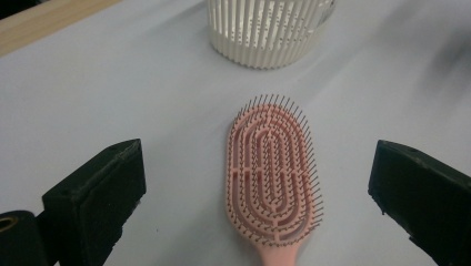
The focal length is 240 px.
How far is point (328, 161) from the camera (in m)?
0.218
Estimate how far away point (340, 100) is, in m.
0.255
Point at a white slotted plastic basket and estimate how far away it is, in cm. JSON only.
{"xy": [266, 31], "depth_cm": 22.1}
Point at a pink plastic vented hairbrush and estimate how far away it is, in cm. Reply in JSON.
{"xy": [273, 201], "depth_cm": 18.2}
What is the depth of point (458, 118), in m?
0.253
